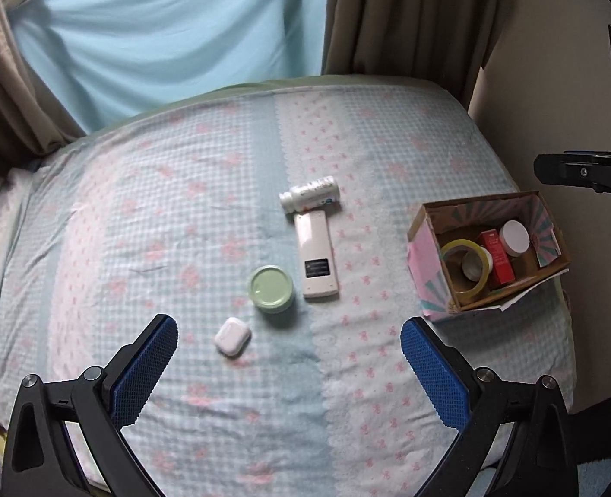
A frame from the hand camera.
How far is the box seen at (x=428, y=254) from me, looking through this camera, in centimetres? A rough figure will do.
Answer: 37 cm
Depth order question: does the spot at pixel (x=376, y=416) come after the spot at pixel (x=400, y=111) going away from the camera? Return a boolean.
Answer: False
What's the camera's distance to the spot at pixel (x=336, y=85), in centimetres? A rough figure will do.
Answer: 65 cm
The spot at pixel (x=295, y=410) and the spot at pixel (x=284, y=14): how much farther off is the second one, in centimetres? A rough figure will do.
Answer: 31 cm
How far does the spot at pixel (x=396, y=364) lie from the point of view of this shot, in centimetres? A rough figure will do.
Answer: 37 cm
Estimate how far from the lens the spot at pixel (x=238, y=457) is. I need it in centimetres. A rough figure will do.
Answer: 30 cm
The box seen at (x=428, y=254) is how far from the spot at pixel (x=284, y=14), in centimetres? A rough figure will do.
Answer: 90 cm
